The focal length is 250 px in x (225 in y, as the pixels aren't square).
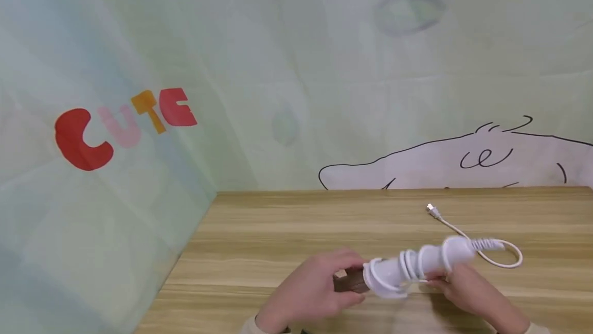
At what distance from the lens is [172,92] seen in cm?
57.2

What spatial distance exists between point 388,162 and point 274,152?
0.29 metres

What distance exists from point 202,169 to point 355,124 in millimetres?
409

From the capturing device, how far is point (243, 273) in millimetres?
536

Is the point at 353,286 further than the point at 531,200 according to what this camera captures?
No

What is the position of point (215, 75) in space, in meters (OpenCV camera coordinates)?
(-0.165, -0.207, 0.537)

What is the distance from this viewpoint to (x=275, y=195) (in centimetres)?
71.3

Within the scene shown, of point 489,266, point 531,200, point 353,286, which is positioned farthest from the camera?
point 531,200

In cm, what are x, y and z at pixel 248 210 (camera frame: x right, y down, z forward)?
(-12.6, 12.7, 67.7)

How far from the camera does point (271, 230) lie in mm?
612

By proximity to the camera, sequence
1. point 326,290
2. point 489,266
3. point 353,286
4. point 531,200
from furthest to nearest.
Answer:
point 531,200
point 489,266
point 353,286
point 326,290

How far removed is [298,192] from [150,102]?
414 mm

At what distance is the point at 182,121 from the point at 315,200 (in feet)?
1.28

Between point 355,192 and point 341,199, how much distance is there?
0.04m

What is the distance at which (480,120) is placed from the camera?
1.684 feet

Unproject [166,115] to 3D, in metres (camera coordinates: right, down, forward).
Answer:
(-0.296, -0.132, 0.611)

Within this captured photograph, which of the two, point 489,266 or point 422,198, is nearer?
point 489,266

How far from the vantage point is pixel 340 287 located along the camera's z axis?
331 millimetres

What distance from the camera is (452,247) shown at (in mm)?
243

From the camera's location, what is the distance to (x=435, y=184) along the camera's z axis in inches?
25.29

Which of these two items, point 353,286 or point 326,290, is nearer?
point 326,290

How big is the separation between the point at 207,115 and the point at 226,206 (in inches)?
10.56

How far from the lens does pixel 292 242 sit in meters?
0.58
